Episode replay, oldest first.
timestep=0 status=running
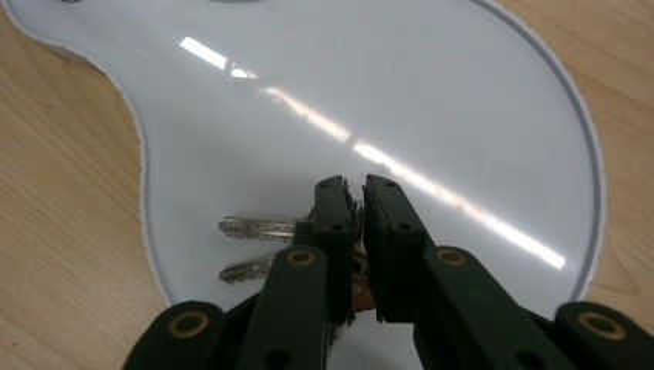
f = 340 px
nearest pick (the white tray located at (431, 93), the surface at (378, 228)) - The surface at (378, 228).
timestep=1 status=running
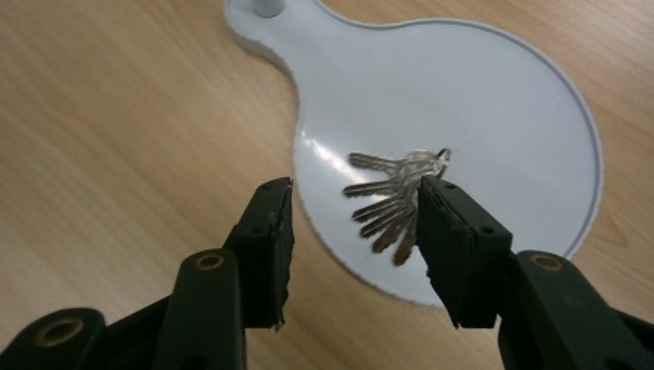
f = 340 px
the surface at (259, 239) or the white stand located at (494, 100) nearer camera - The surface at (259, 239).
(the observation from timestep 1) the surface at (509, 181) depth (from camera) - 7.3 in.
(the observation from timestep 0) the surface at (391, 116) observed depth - 5.0 in.
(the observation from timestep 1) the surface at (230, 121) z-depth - 8.4 in.
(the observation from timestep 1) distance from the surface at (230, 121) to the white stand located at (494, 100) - 6.3 in.
